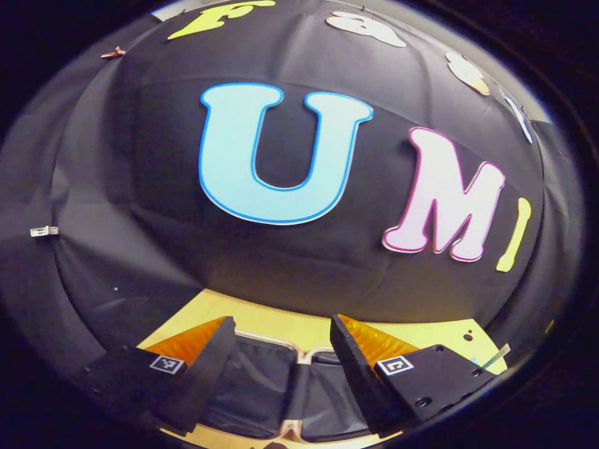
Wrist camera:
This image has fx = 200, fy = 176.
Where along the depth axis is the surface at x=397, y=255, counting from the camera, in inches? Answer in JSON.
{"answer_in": 16.1}
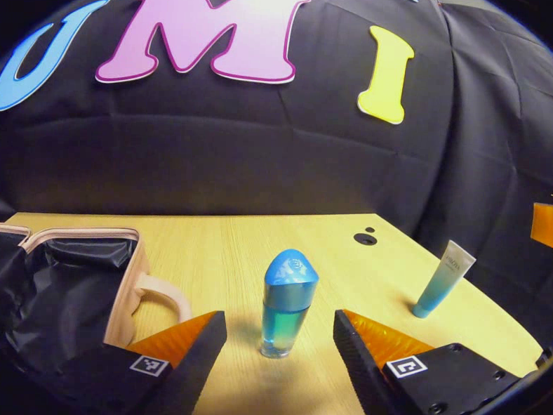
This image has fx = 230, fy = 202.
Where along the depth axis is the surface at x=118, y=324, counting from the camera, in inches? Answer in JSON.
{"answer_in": 5.6}
